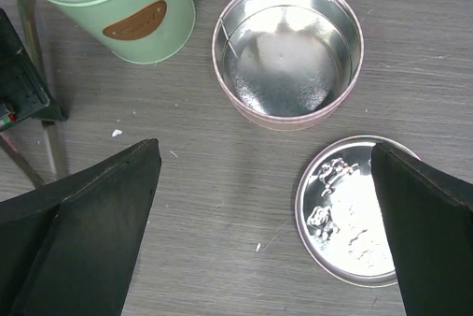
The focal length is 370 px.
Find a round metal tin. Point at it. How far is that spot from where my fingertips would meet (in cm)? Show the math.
Where the fingertips would meet: at (263, 149), depth ~ 14.9 cm
Round metal tin: at (337, 208), depth ~ 35.6 cm
Forward = object depth - fingertip depth = 35.6 - 14.9 = 20.7 cm
Right of the fingertips ~ 6.8 cm
Down from the fingertips ~ 8.3 cm
Straight-line distance = sqrt(forward**2 + right**2 + down**2) = sqrt(20.7**2 + 6.8**2 + 8.3**2) = 23.3 cm
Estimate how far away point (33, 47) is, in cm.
40.1
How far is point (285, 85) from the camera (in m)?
0.382
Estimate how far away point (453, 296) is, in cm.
8.4
